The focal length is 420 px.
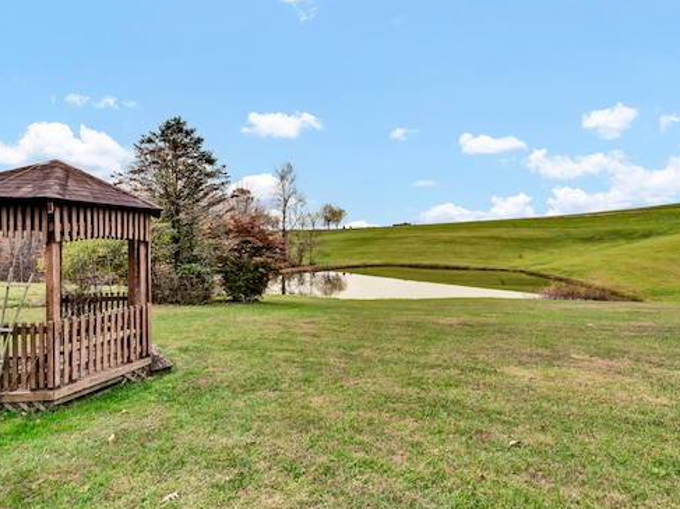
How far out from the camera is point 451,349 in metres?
8.94

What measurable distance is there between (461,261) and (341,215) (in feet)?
101

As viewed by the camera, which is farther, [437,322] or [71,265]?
[71,265]

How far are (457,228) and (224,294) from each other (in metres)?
58.9

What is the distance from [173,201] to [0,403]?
14.7m

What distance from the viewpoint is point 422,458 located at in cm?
424

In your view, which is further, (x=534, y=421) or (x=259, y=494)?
(x=534, y=421)

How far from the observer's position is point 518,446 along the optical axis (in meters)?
4.54

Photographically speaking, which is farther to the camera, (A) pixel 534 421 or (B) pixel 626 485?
(A) pixel 534 421

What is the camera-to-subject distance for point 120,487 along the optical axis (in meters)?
3.61

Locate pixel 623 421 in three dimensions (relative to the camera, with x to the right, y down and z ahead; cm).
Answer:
(337, 199, 532)

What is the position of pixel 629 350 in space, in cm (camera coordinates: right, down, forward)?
(591, 197, 909)

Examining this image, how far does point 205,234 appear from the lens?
703 inches

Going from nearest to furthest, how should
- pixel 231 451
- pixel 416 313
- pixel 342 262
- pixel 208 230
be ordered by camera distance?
pixel 231 451 → pixel 416 313 → pixel 208 230 → pixel 342 262

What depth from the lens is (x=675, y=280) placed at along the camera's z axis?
1020 inches

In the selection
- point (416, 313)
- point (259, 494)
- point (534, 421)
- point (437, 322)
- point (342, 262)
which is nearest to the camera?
point (259, 494)

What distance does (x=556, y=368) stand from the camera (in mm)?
7625

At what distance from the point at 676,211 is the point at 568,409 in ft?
226

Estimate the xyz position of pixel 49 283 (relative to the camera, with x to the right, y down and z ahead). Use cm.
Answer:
(-382, 38, 537)

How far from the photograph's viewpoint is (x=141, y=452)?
422cm

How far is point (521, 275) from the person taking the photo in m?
33.8

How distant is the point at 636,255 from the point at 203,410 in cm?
3732

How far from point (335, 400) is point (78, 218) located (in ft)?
14.1
